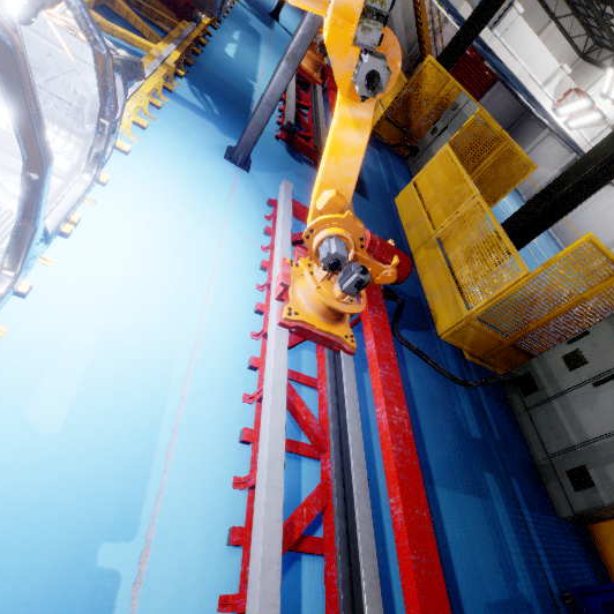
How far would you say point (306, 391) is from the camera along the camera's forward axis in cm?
333

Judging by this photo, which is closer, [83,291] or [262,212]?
[83,291]

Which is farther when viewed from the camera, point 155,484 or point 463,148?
point 463,148

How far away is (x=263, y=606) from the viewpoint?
69.7 inches

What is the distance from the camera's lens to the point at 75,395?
7.39 ft

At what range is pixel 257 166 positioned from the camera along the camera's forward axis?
5455 millimetres

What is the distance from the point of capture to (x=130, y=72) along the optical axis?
2.75 meters

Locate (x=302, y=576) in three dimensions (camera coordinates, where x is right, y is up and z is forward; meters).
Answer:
(-0.02, -1.75, 2.33)

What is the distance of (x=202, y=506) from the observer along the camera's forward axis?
226 cm

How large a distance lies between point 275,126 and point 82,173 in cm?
495

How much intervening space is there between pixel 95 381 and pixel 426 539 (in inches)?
92.4

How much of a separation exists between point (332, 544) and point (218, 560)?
745 millimetres

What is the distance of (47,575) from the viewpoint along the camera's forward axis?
67.3 inches

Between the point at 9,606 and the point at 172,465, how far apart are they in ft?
2.96

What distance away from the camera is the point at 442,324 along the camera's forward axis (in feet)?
18.3

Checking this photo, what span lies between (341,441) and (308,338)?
35.8 inches

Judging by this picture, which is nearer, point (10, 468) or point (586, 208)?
point (10, 468)

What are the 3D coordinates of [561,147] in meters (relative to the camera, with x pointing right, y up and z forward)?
(17.52, 10.94, 25.43)

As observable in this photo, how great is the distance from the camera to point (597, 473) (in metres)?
4.25

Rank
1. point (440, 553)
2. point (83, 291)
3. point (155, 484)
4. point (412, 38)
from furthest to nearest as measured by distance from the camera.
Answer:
point (412, 38)
point (440, 553)
point (83, 291)
point (155, 484)

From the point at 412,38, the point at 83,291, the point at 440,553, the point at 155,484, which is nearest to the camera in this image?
the point at 155,484

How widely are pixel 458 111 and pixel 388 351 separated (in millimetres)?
9224

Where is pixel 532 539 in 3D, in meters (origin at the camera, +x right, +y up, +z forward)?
(2.47, -2.55, 3.88)
